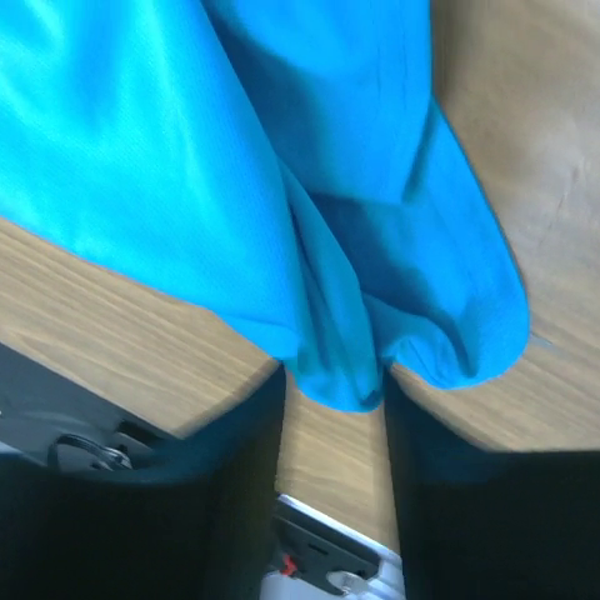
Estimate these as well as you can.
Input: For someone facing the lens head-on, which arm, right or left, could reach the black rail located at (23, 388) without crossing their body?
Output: Right
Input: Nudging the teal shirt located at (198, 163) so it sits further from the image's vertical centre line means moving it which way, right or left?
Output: Left
